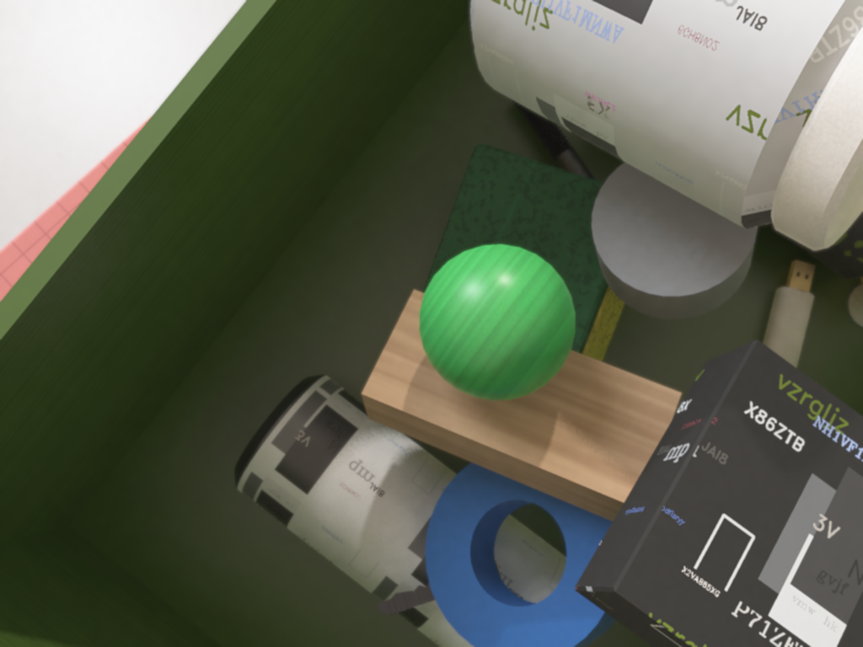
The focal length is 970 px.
* **the plug at <790, 313> depth:** 384 mm.
* **the can at <371, 500> depth:** 334 mm.
* **the block at <535, 434> depth:** 274 mm.
* **the surface at <859, 511> depth:** 248 mm.
* **the surface at <555, 21> depth:** 243 mm.
* **the surface at <821, 255> depth:** 368 mm.
* **the block at <535, 434>–the plug at <790, 313> distance:** 161 mm.
* **the surface at <593, 484> z distance from camera:** 268 mm.
